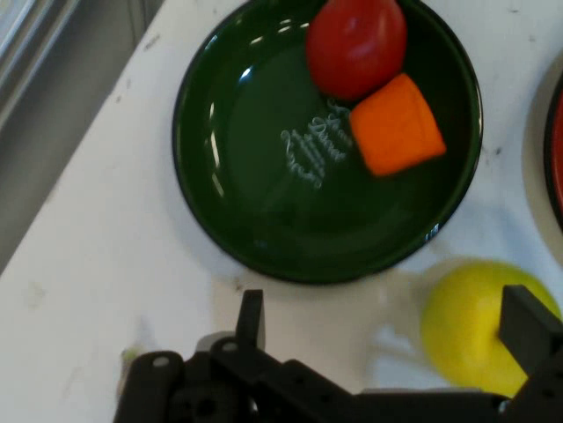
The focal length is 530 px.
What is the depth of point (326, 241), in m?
0.40
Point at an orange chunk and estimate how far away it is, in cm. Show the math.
Pixel: (398, 126)
Edges: (378, 91), (411, 167)
Size in the image = √((411 - 378)² + (167 - 91)²) = 83 px
Actual size ≈ 5.5 cm
Distance = focal length × actual size / size in the image = 530 × 5.5 / 83 = 35.1 cm
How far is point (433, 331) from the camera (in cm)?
32.5
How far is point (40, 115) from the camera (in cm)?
51.1
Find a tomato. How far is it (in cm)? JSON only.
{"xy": [356, 45], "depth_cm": 34.7}
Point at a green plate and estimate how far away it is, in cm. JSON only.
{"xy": [256, 176], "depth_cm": 42.1}
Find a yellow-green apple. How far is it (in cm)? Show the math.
Pixel: (462, 327)
Edges: (451, 383), (515, 268)
Size in the image = √((515 - 451)² + (383 - 268)²) = 132 px
Actual size ≈ 7.8 cm
Distance = focal length × actual size / size in the image = 530 × 7.8 / 132 = 31.3 cm
